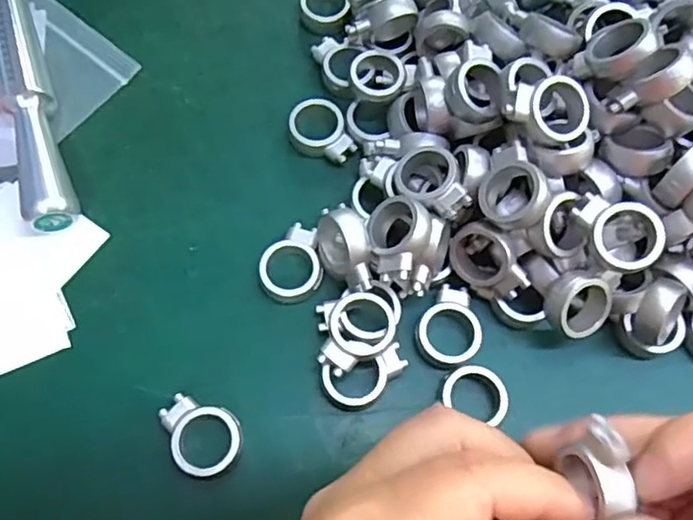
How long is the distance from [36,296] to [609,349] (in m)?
0.242

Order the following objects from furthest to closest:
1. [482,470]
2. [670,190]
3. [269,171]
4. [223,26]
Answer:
[223,26]
[269,171]
[670,190]
[482,470]

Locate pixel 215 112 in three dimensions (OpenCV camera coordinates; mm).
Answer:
(-63, -71, 292)

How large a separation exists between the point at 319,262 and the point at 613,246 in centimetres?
12.0

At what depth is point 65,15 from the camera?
304mm

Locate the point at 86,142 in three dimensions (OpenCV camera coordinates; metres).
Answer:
(-0.121, -0.054, 0.282)

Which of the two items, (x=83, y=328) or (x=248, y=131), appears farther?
(x=248, y=131)

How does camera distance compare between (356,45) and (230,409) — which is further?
(356,45)

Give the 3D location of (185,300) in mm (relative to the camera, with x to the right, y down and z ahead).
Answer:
(-68, 17, 257)

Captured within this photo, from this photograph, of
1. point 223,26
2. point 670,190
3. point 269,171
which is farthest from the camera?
point 223,26

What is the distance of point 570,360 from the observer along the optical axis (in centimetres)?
25.8

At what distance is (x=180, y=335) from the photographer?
251 mm

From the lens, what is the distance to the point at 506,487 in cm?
16.3

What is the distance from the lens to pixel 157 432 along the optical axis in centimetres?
23.4

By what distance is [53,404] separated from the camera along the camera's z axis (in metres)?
0.242

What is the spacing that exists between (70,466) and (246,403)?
0.069 meters

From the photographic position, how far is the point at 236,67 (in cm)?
30.0

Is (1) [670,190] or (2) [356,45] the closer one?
(1) [670,190]

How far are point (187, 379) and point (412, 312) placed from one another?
9.6cm

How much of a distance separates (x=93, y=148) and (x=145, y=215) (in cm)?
4.4

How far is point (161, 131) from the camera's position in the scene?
0.943 ft

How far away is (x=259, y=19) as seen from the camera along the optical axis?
309 millimetres

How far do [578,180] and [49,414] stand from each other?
23.0 centimetres
